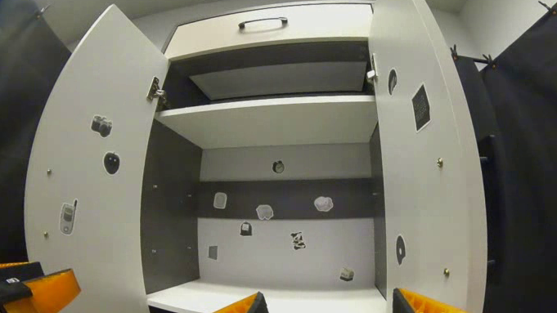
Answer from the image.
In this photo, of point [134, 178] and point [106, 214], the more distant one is point [134, 178].
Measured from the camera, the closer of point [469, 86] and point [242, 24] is point [242, 24].
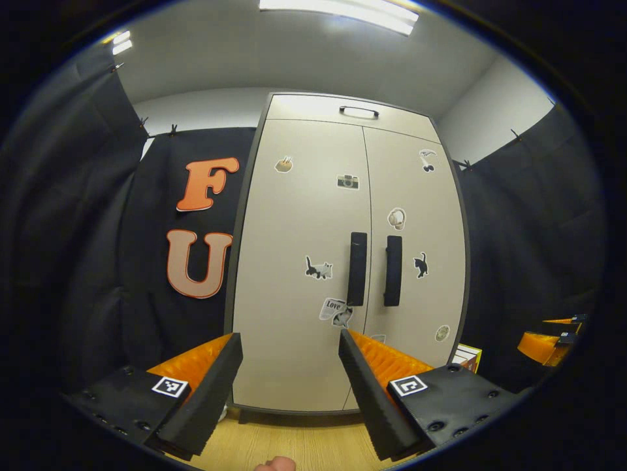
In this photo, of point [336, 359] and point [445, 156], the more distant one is point [445, 156].
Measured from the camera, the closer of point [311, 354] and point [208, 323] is point [311, 354].
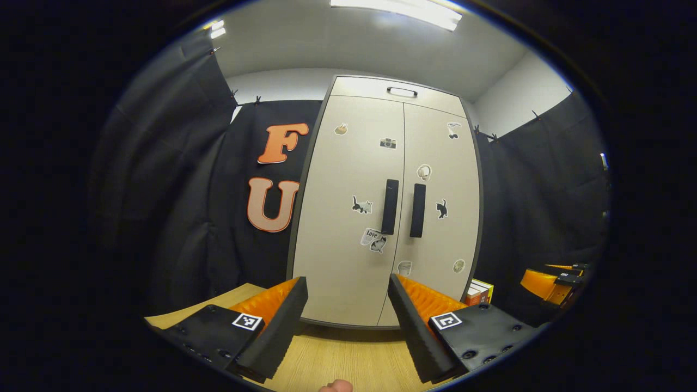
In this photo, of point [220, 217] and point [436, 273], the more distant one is point [220, 217].
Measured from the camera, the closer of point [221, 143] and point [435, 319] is point [435, 319].
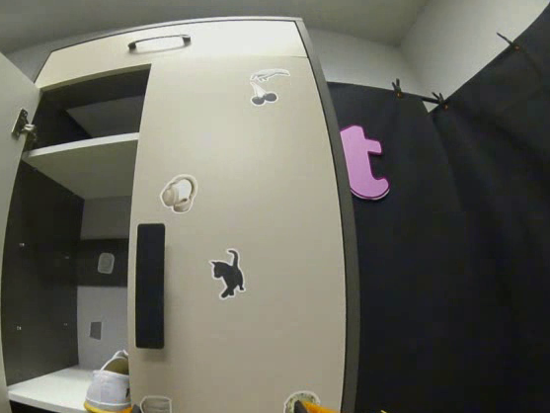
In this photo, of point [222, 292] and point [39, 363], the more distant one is point [39, 363].
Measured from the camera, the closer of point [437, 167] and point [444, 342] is point [444, 342].
